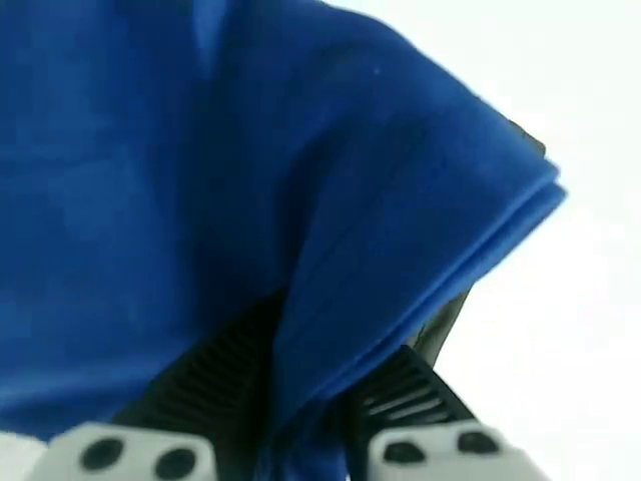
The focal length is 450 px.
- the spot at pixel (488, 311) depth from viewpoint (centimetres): 24.5
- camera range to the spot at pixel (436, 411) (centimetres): 8.4
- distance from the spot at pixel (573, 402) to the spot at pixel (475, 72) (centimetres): 20.0
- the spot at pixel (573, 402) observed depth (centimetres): 27.2
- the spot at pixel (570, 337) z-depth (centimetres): 26.6
